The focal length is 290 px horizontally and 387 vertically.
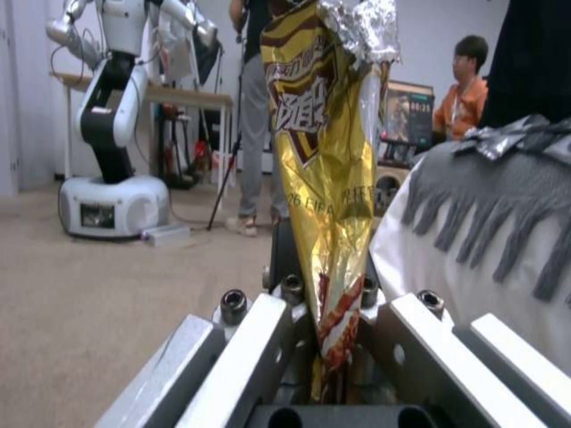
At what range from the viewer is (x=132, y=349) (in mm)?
784

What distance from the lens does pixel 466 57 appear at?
201.3 centimetres

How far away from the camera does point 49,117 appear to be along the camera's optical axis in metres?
2.186

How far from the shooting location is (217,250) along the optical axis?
147.1cm

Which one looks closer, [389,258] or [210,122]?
[389,258]

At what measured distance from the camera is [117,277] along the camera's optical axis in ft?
3.639

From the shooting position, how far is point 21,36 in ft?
6.092

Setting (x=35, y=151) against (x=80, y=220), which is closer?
(x=80, y=220)

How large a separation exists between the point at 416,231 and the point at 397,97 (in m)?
1.525

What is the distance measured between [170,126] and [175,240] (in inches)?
51.44

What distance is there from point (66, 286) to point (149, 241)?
457 mm

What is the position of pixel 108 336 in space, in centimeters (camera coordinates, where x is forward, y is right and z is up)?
(81.9, -51.0, -25.9)

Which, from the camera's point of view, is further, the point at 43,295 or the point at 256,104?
the point at 256,104

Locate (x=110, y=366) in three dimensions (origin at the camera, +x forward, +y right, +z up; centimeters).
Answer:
(72.4, -44.6, -28.6)

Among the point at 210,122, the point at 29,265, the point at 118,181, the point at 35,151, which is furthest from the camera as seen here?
the point at 210,122

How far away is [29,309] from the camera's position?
0.879m

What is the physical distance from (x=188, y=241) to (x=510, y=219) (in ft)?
4.642

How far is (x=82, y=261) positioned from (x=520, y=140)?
56.70 inches

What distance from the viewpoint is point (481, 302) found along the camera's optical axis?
1.381ft

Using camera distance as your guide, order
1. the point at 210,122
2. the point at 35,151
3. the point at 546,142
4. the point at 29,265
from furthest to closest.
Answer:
the point at 210,122 > the point at 35,151 > the point at 29,265 > the point at 546,142

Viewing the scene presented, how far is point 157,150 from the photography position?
94.60 inches

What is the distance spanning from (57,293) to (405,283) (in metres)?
1.093

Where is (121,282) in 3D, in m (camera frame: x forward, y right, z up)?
(1.086, -0.626, -0.192)
